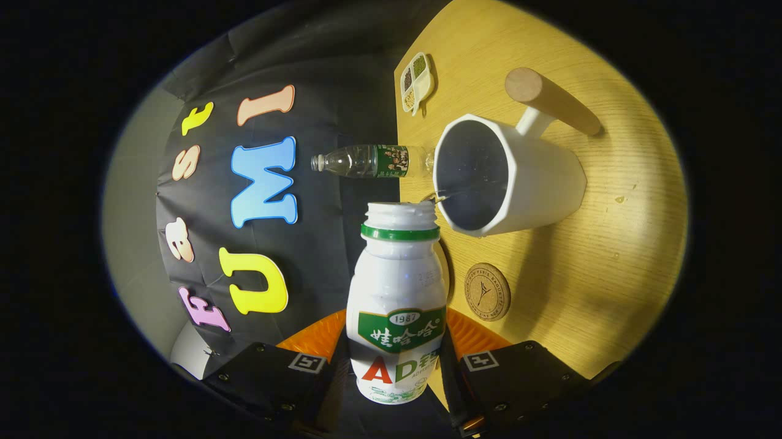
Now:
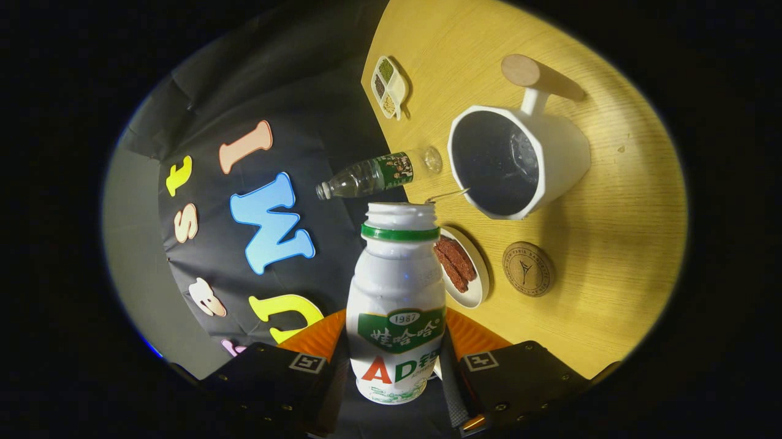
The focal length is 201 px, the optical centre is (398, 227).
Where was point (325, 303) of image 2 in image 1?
[290, 271]
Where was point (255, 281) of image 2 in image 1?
[231, 234]
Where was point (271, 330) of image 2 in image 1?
[230, 286]
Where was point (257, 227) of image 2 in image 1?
[250, 181]
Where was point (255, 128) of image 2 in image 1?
[281, 90]
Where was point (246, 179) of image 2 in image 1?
[255, 135]
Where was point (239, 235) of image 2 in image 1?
[231, 185]
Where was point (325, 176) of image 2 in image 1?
[327, 150]
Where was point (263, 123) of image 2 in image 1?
[290, 87]
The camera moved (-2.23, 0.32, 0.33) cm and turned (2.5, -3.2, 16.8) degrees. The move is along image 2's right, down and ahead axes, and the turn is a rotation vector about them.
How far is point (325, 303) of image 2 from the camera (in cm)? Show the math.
In image 1: (290, 271)
Lens distortion: too large to triangulate
Depth by eye ≈ 62.8 cm
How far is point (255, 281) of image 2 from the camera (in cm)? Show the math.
In image 1: (231, 234)
Lens distortion: too large to triangulate
Depth by eye ≈ 58.5 cm
